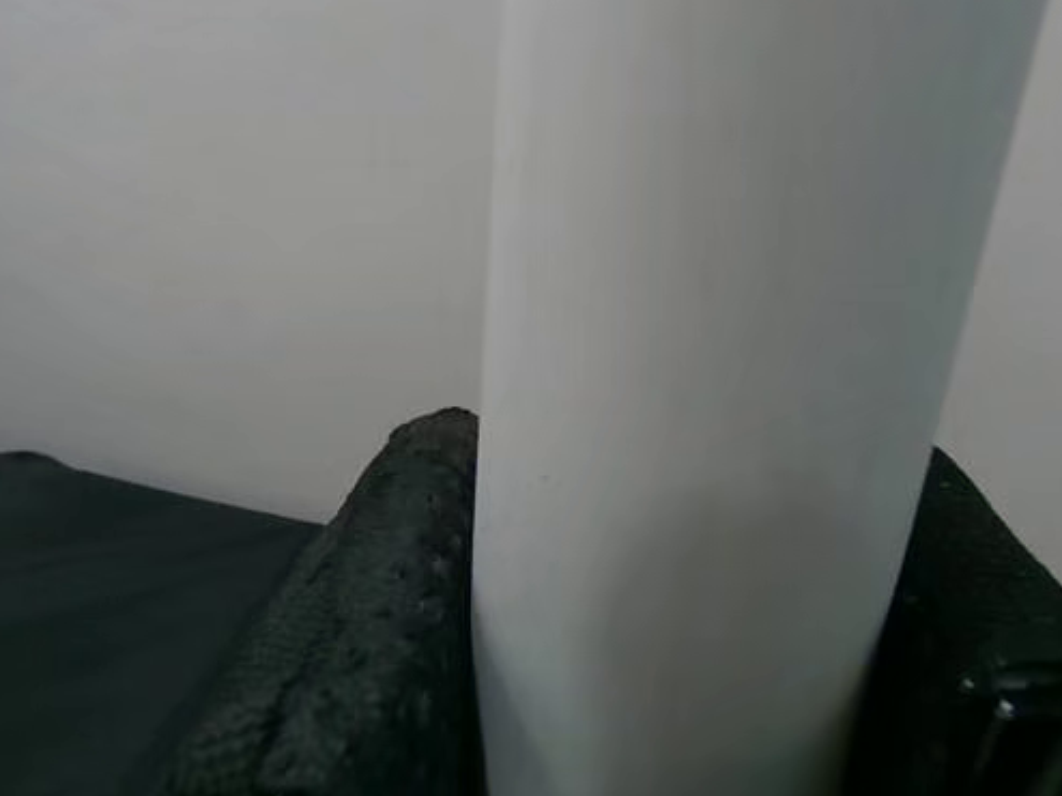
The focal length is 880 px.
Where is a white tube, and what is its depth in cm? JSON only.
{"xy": [768, 37], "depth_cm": 5.3}
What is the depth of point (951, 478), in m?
0.074
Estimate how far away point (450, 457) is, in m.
0.076
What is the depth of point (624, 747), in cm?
6.2
